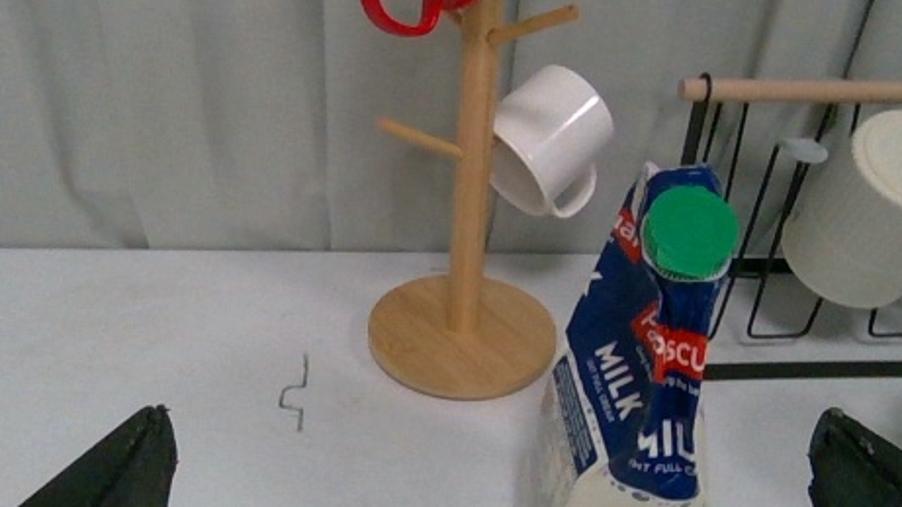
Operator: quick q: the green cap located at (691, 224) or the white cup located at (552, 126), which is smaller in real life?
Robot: The green cap
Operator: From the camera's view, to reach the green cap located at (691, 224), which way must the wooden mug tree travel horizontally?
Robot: Right
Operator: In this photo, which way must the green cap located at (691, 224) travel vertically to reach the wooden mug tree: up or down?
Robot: Down
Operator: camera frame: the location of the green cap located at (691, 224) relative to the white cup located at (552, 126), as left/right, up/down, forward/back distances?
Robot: 1.0 centimetres right, 6.4 centimetres down, 19.7 centimetres back
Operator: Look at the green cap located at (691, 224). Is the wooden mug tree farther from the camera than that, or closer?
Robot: Farther
